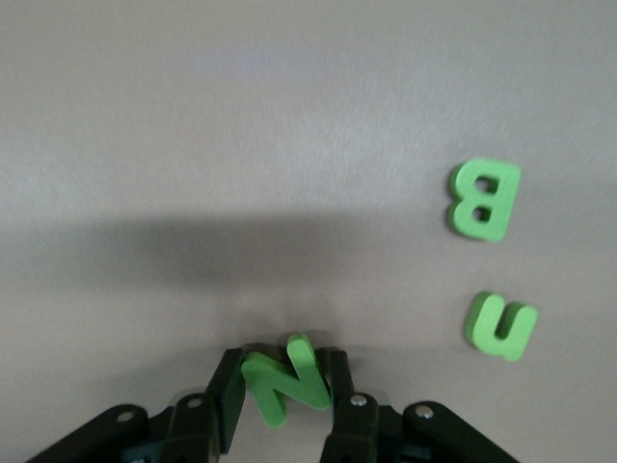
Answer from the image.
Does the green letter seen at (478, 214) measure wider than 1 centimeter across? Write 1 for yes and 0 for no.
1
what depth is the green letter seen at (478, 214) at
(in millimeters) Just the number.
162
